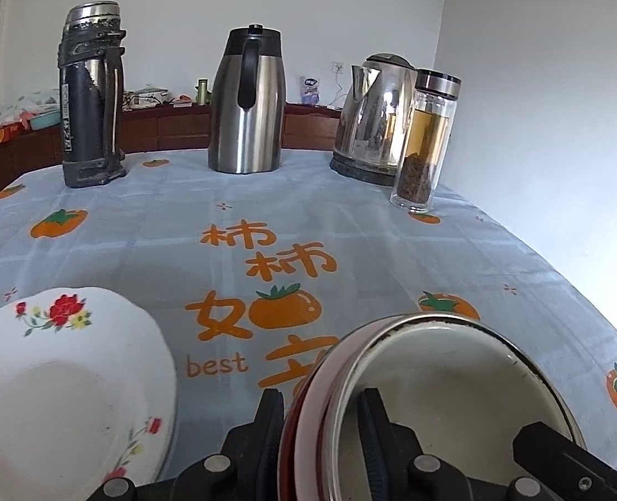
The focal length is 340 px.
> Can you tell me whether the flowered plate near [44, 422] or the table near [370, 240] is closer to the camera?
Weighing the flowered plate near [44, 422] against the table near [370, 240] for camera distance, the nearer is the flowered plate.
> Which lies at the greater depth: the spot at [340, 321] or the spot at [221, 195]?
Between the spot at [221, 195] and the spot at [340, 321], the one that lies farther from the camera is the spot at [221, 195].
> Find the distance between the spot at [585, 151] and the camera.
In camera coordinates, the spot at [585, 151] has a depth of 48.4 inches.
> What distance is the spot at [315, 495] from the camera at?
Measured from the camera, the spot at [315, 495] is 2.5 inches away.
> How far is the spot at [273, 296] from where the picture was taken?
The picture puts the spot at [273, 296] at a depth of 10.8 inches.
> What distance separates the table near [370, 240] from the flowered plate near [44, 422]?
The flowered plate near [44, 422] lies at a distance from the table near [370, 240] of about 13.8 inches.
